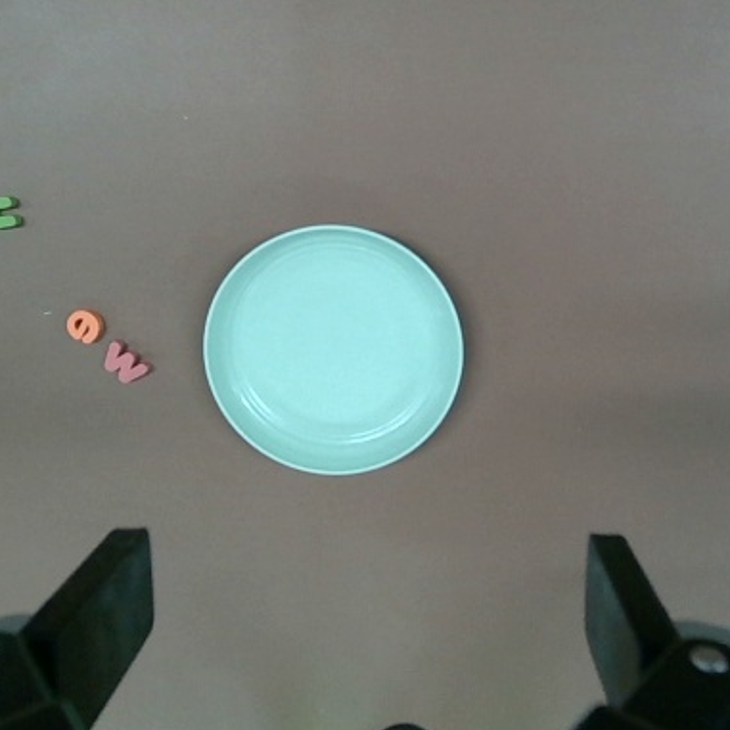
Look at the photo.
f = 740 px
- approach-axis distance from the fingertips to the plate at 332,340 (millimetres): 421
- TCP lateral offset to the plate at 332,340 (millimetres): left by 58
